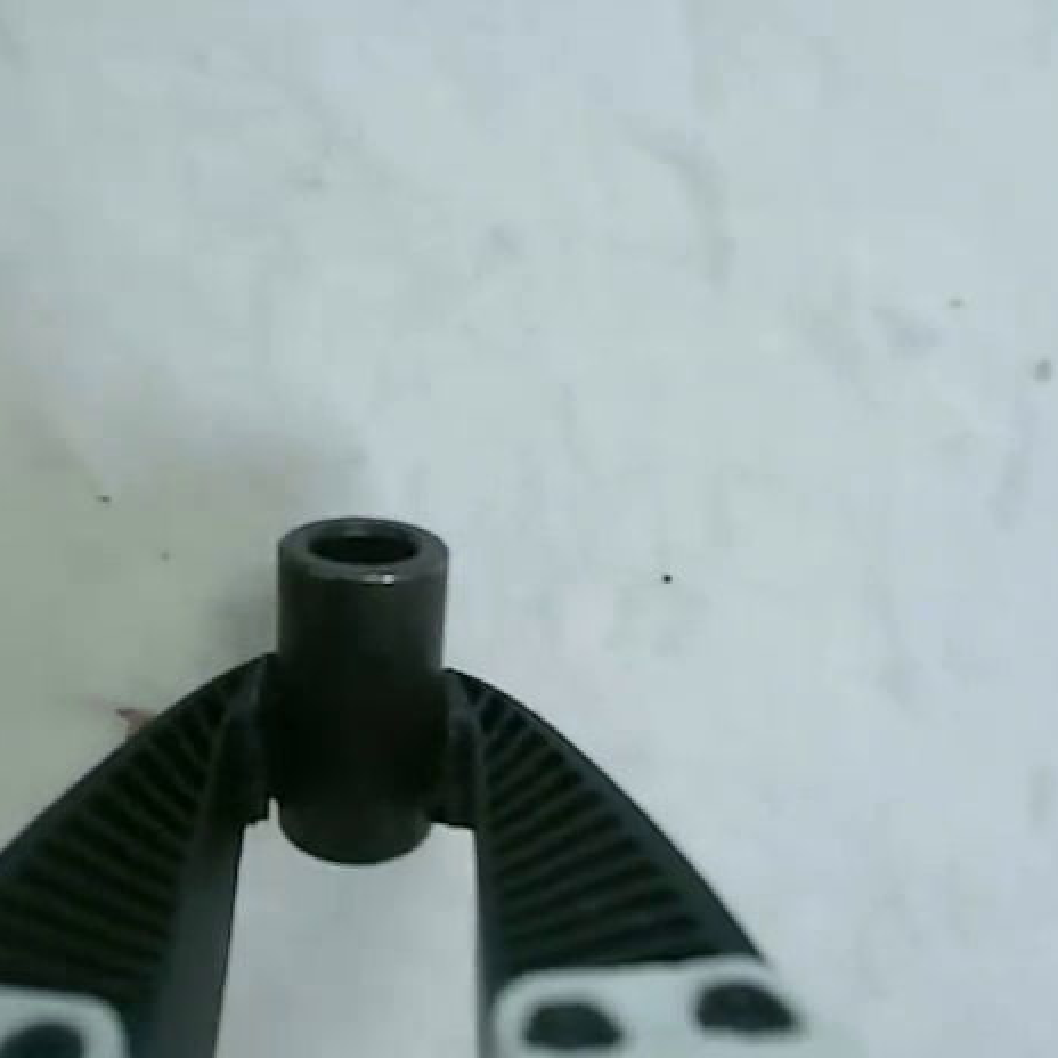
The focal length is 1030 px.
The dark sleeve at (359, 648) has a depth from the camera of 11.0 cm.
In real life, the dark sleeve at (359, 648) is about 4.0 cm long.
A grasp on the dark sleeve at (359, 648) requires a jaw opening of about 2.2 cm.
